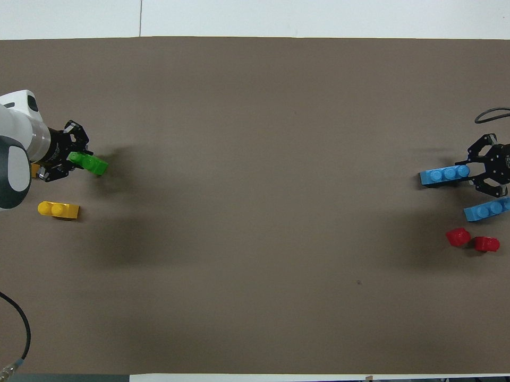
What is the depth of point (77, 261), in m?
0.84
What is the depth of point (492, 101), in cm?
88.2
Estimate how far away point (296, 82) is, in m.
0.89
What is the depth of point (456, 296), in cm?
83.4
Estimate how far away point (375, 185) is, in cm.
85.5
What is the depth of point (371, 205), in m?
0.85
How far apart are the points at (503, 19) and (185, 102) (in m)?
0.82
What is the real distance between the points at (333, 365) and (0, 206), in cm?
69.8
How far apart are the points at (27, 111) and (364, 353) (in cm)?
81.7
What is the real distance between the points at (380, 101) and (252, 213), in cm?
41.0
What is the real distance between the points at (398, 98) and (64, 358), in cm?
97.3
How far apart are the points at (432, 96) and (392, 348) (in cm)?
59.9
